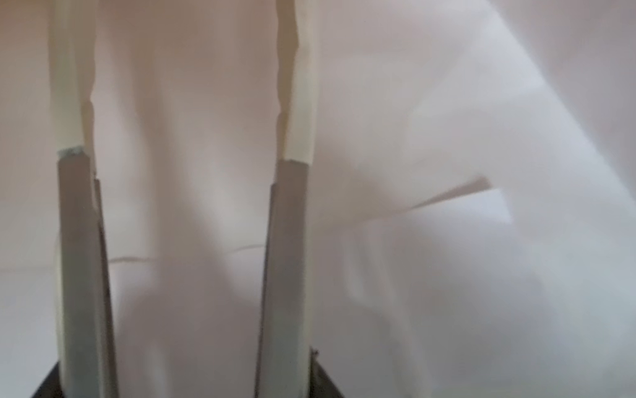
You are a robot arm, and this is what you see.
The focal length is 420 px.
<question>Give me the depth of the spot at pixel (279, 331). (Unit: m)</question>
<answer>0.086 m</answer>
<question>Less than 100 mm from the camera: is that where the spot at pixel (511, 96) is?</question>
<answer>nope</answer>
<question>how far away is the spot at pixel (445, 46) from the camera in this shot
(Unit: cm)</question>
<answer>18.5 cm</answer>
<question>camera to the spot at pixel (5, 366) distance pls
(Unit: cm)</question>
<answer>13.0 cm</answer>
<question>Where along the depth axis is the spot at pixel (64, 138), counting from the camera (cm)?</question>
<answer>7.9 cm</answer>
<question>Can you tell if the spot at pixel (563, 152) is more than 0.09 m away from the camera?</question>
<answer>yep</answer>
